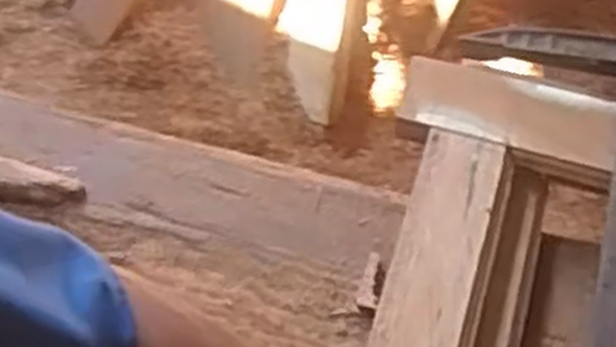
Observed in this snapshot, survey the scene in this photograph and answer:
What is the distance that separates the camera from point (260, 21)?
1.440 m

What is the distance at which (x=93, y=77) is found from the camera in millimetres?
1564

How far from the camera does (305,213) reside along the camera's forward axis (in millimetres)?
805

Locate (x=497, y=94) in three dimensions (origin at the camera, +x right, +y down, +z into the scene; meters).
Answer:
(0.151, -0.062, 0.779)

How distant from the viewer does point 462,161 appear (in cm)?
74.3

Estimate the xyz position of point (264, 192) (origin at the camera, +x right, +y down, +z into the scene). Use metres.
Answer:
(-0.035, 0.015, 0.814)

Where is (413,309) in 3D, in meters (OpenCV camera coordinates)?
(0.073, 0.094, 0.692)

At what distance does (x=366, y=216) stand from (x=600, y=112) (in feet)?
0.663

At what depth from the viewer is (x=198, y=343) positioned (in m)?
0.473

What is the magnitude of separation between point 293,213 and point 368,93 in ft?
2.068

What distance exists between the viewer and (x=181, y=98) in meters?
1.511

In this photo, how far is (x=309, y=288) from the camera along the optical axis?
77.8 centimetres

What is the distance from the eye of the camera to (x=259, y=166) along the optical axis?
0.834 metres

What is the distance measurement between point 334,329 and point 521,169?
0.621 ft

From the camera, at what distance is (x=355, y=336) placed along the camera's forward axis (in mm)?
757
